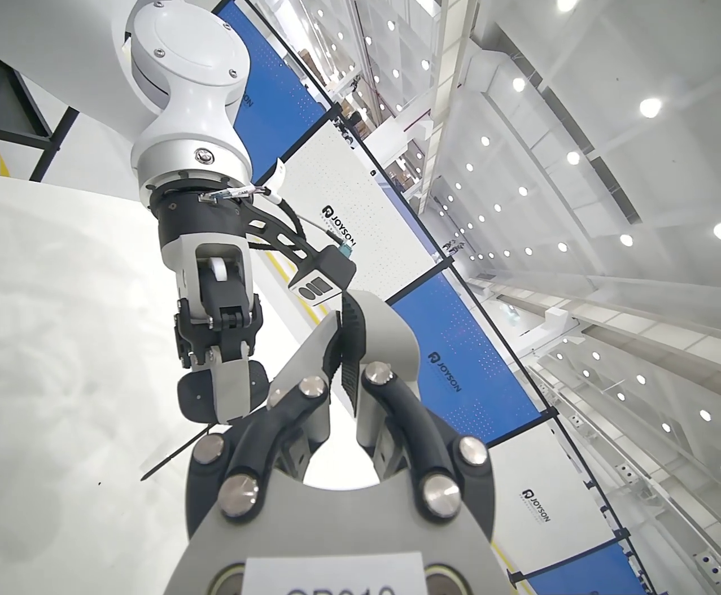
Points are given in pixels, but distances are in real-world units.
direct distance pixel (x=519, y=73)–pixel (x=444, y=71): 90cm
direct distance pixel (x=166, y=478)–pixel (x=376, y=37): 585cm
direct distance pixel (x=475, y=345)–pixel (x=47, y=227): 171cm
